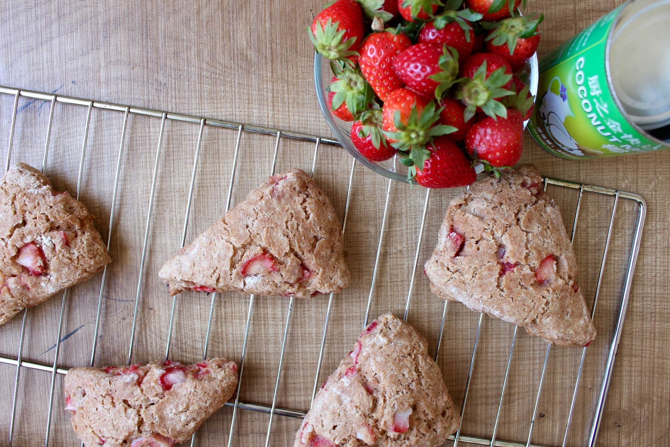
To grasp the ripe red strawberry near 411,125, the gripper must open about 3.1 cm.
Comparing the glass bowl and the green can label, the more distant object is the glass bowl.
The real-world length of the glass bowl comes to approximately 13.4 cm.
